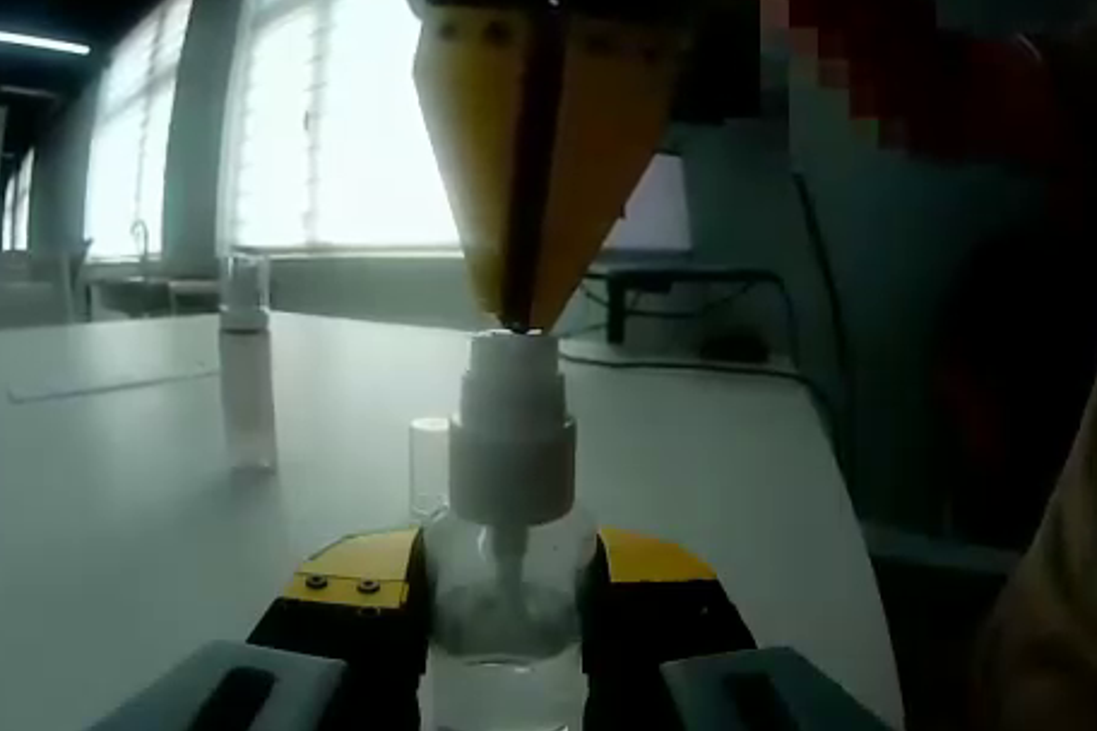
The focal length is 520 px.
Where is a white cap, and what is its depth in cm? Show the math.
Position in the image: (511, 429)
Edge pixels: (512, 333), (512, 525)
Size in pixels = 525 - 333 = 192 px
Real size ≈ 3.3 cm
Depth = focal length * real size / size in pixels = 520 * 3.3 / 192 = 8.9 cm
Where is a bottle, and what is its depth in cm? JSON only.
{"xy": [511, 547], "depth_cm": 8.2}
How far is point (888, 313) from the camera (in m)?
0.834
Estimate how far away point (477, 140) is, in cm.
8.6
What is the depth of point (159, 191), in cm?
254.4
